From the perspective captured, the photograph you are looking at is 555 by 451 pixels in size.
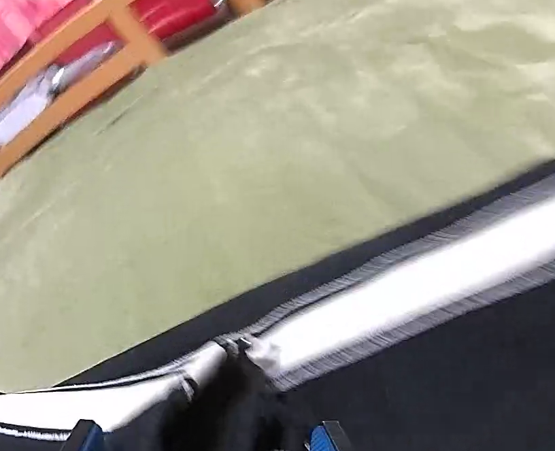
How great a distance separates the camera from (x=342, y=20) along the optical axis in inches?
26.39

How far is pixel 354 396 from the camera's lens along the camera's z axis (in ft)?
0.563

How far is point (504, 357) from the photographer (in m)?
0.153

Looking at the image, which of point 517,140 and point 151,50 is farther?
point 151,50

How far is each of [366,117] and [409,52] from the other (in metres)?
0.151

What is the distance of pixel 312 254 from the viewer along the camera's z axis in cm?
29.1

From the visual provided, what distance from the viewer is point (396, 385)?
167 millimetres

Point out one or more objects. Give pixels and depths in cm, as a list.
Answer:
- pants [506,402]: 14.1 cm
- green blanket [267,130]: 46.9 cm

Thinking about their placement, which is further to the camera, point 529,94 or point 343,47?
point 343,47

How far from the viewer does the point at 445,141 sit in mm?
322

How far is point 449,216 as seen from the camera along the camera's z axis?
0.208m

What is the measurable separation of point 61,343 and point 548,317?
0.387 metres

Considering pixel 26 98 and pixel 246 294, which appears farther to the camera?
pixel 26 98

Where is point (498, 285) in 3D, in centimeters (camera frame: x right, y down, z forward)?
(10.0, 2.1, 17.0)

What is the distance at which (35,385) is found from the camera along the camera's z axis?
0.321 metres

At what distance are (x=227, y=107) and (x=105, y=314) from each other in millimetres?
351

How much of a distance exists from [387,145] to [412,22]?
32.7 centimetres

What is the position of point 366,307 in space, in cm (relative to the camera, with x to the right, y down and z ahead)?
(4.3, 3.8, 19.7)
